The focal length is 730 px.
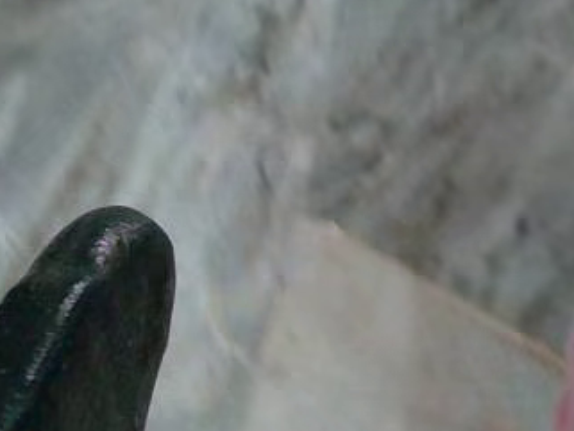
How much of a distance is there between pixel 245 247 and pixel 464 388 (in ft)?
0.857

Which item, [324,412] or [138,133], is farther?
[138,133]

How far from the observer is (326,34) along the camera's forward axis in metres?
0.910

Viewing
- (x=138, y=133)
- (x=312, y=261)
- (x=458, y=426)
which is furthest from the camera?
(x=138, y=133)

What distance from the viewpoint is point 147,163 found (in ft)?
2.772

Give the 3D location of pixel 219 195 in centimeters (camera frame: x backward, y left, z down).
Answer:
(-76.8, 7.0, -2.0)

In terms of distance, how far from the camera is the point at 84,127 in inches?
36.75

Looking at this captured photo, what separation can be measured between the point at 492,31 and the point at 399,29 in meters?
0.115

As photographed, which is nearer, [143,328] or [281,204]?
[143,328]

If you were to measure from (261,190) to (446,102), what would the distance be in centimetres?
21.4

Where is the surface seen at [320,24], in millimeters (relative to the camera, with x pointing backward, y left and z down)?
(-930, -44, -246)

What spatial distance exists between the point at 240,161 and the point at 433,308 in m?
0.301

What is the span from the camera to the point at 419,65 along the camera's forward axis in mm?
810

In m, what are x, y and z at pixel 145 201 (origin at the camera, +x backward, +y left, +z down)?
(-0.800, 0.151, -0.015)

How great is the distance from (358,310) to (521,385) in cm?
14.9

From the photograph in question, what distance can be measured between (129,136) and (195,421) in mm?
414

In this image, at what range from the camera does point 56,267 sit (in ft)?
0.268

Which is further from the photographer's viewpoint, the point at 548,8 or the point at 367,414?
the point at 548,8

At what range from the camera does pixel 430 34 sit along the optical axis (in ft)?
2.764

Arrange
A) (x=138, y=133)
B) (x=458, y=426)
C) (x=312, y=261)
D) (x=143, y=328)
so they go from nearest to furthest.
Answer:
(x=143, y=328) → (x=458, y=426) → (x=312, y=261) → (x=138, y=133)

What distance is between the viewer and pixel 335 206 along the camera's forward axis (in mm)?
698

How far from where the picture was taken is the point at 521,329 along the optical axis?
1.787 ft

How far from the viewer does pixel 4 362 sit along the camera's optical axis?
0.219ft
